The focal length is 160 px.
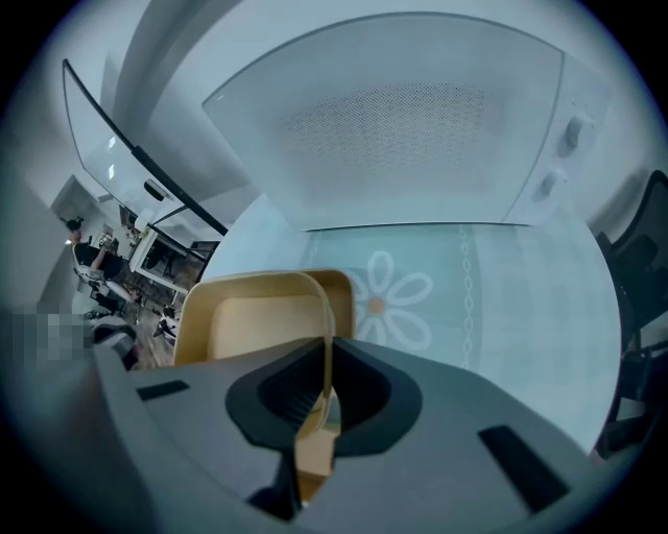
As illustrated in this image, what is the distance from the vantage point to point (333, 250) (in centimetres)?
26.6

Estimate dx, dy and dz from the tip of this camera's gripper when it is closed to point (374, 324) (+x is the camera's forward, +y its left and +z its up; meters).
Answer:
(0.086, -0.060, -0.027)

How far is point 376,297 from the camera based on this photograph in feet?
0.683

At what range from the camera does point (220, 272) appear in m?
0.344

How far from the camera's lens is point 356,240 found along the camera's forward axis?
0.261 m

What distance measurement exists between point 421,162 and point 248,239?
38.2 centimetres

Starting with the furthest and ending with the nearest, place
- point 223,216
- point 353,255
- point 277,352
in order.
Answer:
point 223,216 → point 353,255 → point 277,352

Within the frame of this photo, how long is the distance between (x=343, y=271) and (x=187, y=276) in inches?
105.72

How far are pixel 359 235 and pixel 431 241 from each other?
11.6cm

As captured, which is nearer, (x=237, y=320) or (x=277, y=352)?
(x=277, y=352)

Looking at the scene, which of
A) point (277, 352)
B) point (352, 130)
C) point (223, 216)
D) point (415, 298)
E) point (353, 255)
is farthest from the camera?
point (223, 216)

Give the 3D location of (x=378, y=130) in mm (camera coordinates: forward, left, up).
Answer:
(118, -42, 124)

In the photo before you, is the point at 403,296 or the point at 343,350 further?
the point at 403,296

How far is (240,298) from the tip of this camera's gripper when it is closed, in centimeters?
10.9

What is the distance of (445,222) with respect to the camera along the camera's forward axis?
0.222 metres

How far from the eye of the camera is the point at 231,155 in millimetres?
597

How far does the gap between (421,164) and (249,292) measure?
0.227 meters

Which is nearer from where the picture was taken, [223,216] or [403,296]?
[403,296]

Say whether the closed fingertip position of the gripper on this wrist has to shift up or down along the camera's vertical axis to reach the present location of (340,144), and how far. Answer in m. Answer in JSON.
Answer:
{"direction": "up", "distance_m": 0.174}

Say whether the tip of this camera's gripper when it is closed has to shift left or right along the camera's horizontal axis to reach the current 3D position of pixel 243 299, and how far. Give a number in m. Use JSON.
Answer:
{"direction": "left", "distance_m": 0.091}

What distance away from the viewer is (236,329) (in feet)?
0.491

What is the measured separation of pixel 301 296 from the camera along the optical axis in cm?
14.8

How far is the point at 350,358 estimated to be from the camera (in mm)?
84

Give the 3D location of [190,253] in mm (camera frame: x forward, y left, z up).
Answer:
(1455, 1653, 107)

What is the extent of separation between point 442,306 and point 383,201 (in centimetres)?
15.7

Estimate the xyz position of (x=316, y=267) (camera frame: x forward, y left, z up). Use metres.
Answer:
(0.261, 0.028, -0.007)

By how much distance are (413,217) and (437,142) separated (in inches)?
4.45
